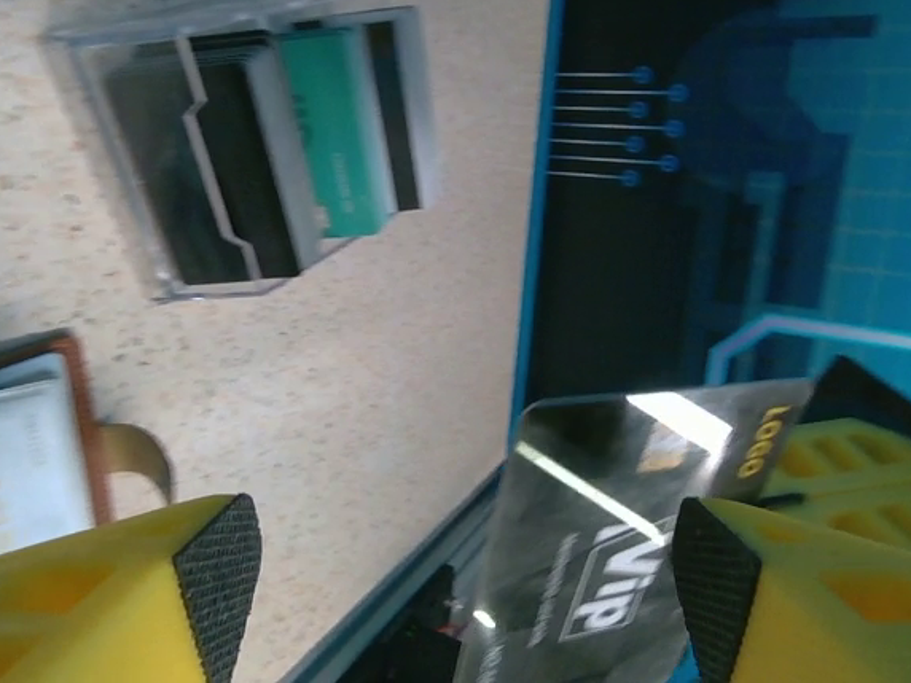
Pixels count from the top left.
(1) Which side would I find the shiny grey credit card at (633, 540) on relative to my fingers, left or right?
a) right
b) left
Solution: a
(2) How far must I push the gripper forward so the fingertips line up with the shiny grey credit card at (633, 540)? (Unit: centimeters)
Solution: 1.0cm
